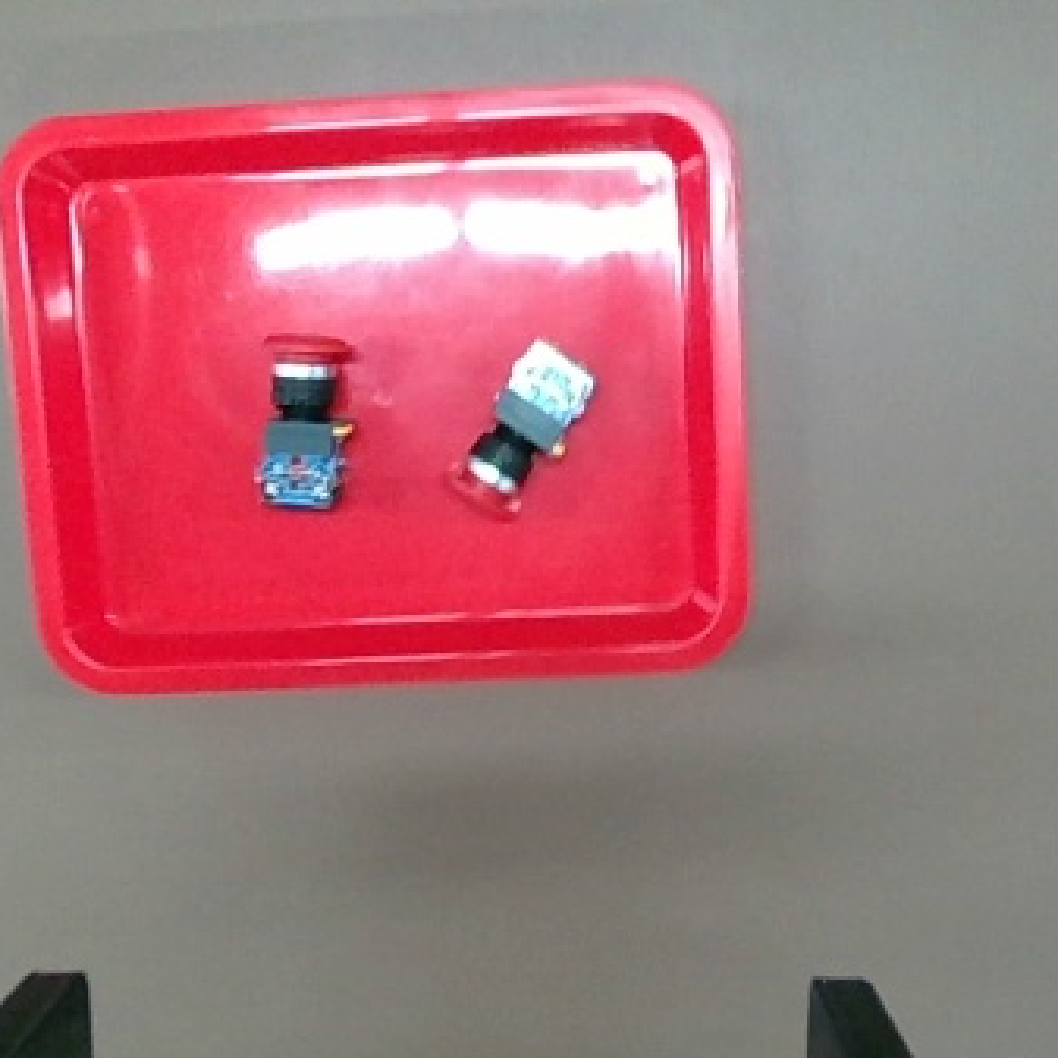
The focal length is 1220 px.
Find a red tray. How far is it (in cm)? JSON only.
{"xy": [145, 629], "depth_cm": 60.3}
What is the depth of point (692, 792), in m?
0.61
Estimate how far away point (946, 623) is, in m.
0.59
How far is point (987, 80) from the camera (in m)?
0.56
